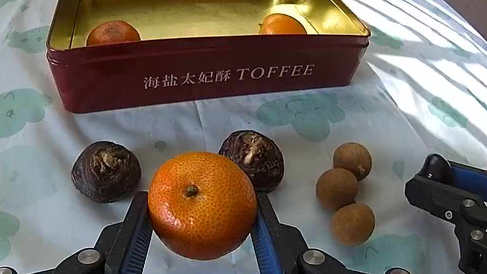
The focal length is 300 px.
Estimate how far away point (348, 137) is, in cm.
19.4
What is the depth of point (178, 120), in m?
0.192
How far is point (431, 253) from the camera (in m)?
0.137
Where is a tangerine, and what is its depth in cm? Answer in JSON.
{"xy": [275, 24], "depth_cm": 22.7}
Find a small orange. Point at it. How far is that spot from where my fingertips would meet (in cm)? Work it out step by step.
Where the fingertips would meet: at (199, 199), depth ≈ 13.1 cm
Small orange: at (202, 204), depth ≈ 9.6 cm
Ahead = object depth - fingertip depth = 9.6 - 13.1 = -3.5 cm
Right of the fingertips ≈ 0.1 cm
Down from the fingertips ≈ -0.8 cm
Distance = sqrt(ahead^2 + right^2 + down^2) = sqrt((-3.5)^2 + 0.1^2 + (-0.8)^2) = 3.6 cm
